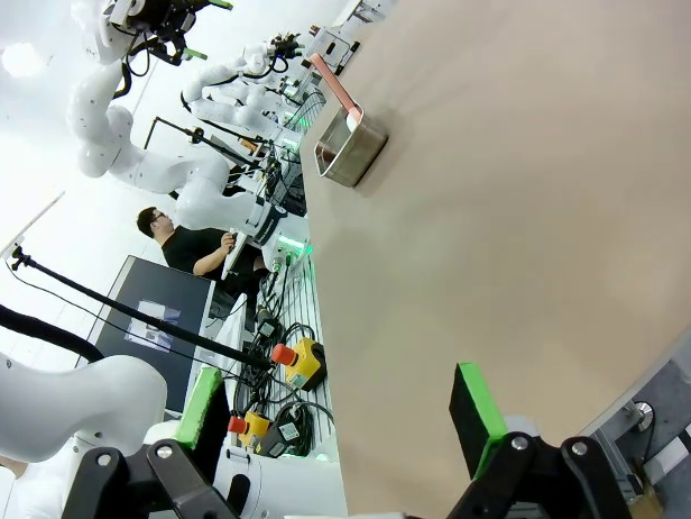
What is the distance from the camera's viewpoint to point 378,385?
37.2 centimetres

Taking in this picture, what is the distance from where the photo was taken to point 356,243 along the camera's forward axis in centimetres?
55.5

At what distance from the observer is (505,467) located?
8.2 cm

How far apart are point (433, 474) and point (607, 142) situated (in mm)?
276

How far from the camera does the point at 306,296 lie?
3.442 feet

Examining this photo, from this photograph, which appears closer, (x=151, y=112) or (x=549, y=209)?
(x=549, y=209)

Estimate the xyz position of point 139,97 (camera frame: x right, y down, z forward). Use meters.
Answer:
(-2.047, -1.623, 3.478)

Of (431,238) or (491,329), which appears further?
(431,238)

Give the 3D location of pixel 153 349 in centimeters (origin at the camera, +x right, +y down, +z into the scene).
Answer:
(-59.6, 27.7, 114.3)

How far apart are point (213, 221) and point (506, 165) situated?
914mm

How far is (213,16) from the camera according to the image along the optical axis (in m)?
3.63

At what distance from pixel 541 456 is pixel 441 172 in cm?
38.5

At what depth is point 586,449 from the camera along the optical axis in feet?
0.28

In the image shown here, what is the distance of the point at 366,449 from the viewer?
1.121 ft

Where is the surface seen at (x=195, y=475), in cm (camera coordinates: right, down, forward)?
(-3.5, 5.0, 8.1)

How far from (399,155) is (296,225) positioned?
66.7 centimetres

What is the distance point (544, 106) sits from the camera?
32.7 cm

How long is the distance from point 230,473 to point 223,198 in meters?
0.78

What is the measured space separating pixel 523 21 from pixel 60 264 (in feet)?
13.30

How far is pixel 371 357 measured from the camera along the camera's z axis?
1.320 ft

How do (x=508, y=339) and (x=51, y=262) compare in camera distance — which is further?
(x=51, y=262)

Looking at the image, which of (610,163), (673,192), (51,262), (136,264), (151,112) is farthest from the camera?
(151,112)

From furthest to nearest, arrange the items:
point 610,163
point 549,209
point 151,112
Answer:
point 151,112 → point 549,209 → point 610,163
